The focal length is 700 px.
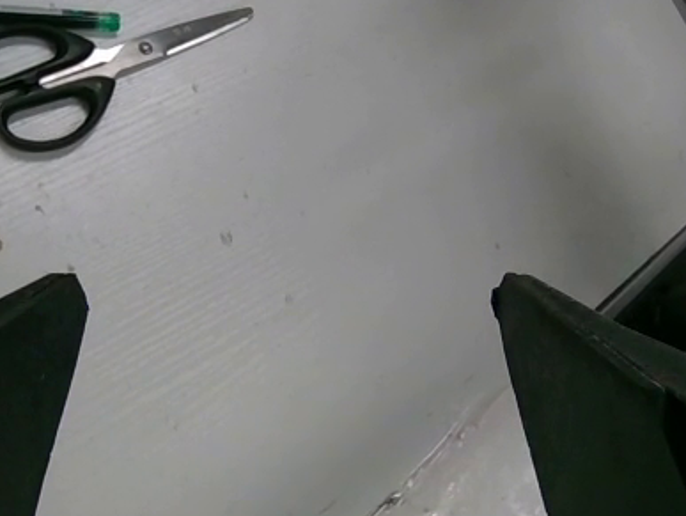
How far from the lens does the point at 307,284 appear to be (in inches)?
14.78

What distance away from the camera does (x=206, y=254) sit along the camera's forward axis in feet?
1.153

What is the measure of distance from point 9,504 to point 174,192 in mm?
248

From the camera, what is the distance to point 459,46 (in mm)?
463

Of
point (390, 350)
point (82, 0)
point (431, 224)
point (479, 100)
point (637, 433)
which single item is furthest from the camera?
point (479, 100)

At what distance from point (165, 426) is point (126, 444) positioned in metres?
0.019

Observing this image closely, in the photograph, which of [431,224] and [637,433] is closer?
[637,433]

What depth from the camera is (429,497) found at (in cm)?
38.3

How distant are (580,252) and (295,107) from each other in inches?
8.76

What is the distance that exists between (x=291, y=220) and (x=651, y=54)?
0.367 m

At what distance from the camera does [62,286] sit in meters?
0.139

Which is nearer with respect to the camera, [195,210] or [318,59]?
[195,210]

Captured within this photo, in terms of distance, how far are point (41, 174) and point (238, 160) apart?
100 millimetres

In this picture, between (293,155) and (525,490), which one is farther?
(525,490)

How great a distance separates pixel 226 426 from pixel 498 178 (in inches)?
9.37

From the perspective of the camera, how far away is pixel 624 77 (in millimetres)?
540

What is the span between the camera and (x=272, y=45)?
0.393 meters

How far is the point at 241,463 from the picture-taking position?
0.340m

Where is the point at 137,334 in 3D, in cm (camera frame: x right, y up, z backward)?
(-9.7, -3.6, -32.8)

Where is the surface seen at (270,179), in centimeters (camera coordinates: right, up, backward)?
(-4.0, 4.3, -37.6)

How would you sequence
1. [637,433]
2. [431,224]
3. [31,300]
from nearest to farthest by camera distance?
[637,433]
[31,300]
[431,224]

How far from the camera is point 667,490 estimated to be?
0.083 meters

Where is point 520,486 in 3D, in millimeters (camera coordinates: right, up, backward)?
(102, -131, -412)
